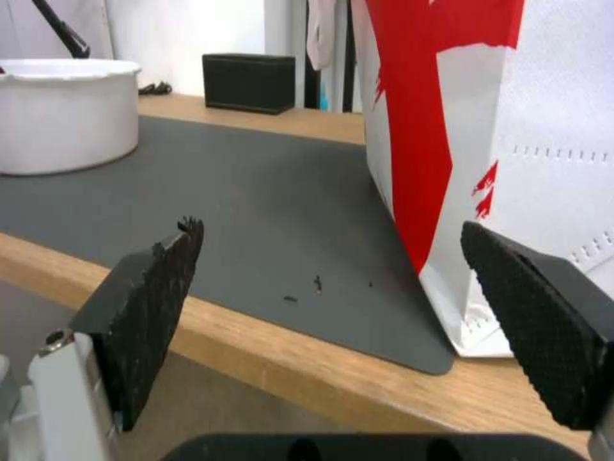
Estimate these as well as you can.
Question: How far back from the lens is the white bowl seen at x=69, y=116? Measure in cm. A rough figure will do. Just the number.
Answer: 37

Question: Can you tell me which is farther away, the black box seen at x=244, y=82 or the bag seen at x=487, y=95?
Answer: black box

